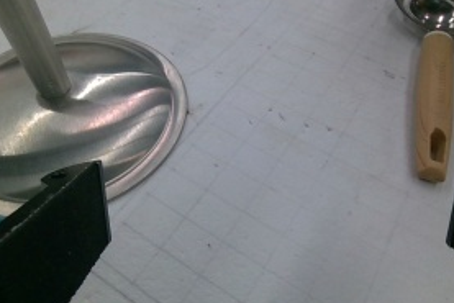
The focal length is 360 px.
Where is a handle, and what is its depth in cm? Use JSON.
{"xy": [436, 59], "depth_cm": 23.7}
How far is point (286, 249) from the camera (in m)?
0.176
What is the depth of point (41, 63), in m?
0.186
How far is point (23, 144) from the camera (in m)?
0.200
